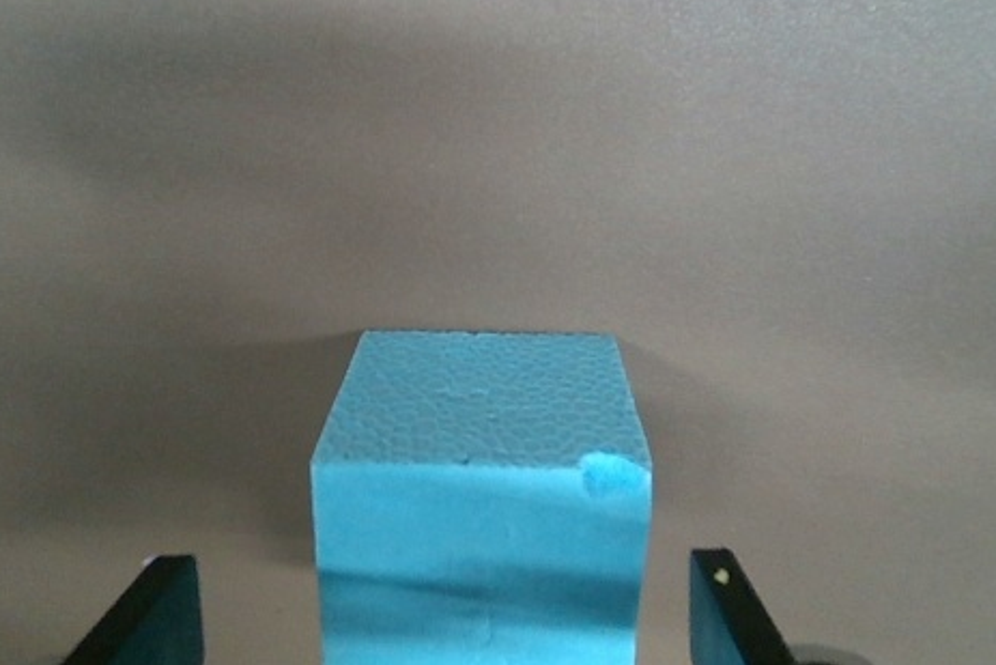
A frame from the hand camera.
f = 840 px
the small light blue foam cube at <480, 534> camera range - 14 cm
